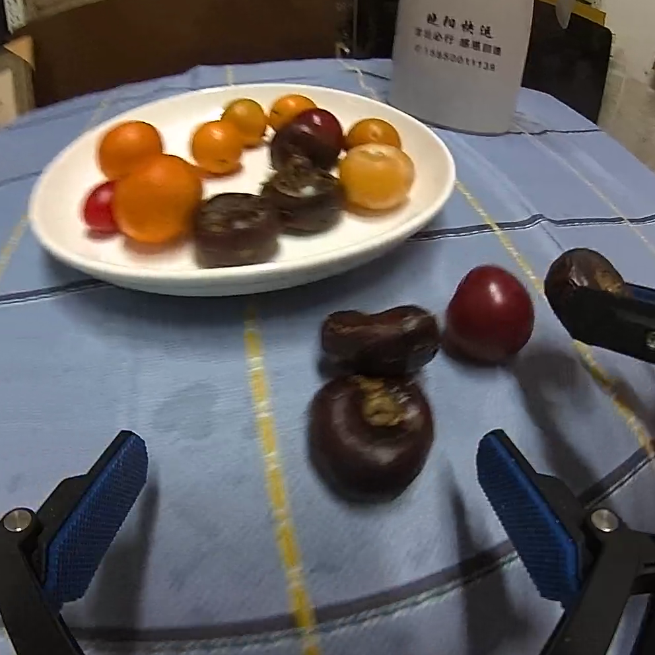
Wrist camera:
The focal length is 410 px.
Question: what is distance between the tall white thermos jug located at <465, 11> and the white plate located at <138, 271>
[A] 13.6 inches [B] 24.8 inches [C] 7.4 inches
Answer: A

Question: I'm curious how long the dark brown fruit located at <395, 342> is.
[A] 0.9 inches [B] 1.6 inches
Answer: B

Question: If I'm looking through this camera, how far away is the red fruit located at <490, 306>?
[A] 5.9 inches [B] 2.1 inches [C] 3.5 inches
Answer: A

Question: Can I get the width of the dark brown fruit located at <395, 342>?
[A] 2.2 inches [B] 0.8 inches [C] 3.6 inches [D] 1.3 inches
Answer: B

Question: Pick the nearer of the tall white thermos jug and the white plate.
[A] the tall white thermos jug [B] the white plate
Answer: B

